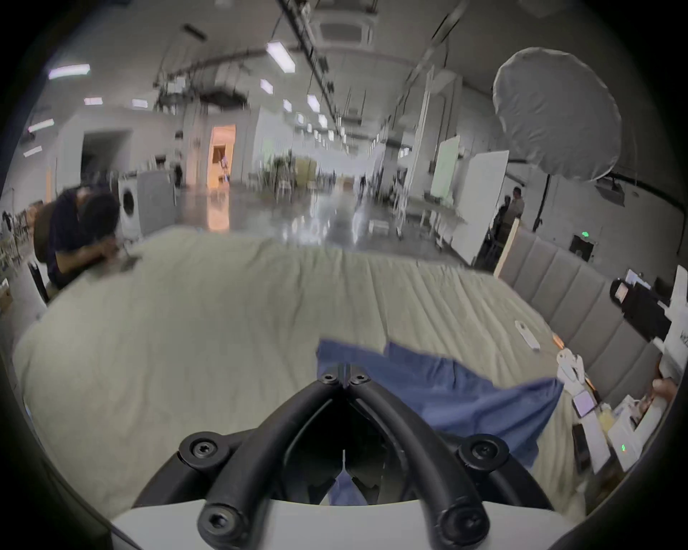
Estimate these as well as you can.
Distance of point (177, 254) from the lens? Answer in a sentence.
Measured from the camera, point (177, 254) is 62 cm away.
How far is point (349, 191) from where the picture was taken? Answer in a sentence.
In camera coordinates, point (349, 191) has a depth of 655 cm.
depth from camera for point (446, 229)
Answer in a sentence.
Relative to the camera, point (446, 229) sits at a depth of 355 cm.
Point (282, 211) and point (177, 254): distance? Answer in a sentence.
Point (177, 254) lies at a distance from point (282, 211) of about 331 cm.
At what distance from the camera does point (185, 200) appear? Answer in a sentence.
The camera is separated from point (185, 200) by 382 cm.
